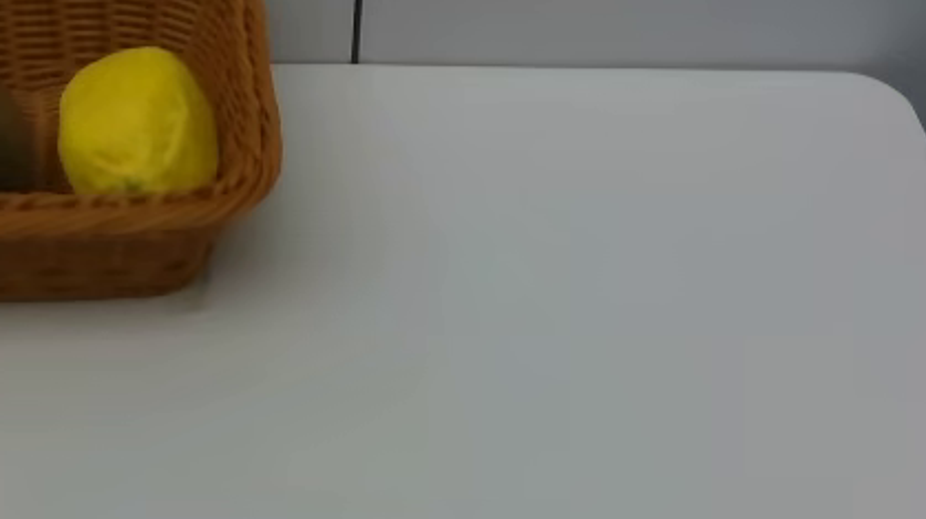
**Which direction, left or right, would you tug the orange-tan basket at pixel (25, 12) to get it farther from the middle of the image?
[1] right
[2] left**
2

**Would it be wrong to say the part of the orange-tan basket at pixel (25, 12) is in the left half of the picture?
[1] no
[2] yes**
1

